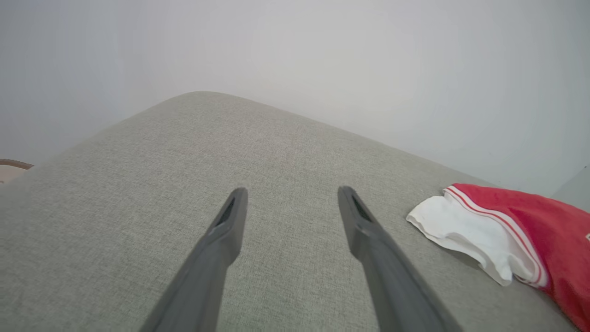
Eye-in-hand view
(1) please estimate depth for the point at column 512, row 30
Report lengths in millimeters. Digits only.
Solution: 456
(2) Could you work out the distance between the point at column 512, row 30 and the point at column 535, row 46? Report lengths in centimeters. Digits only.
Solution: 6.7
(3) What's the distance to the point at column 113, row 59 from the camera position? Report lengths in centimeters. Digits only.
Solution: 62.7
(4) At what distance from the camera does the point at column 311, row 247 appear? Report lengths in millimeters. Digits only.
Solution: 211
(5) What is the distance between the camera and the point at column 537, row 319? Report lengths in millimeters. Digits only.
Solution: 202
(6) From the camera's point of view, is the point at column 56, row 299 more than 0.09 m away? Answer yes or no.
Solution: yes
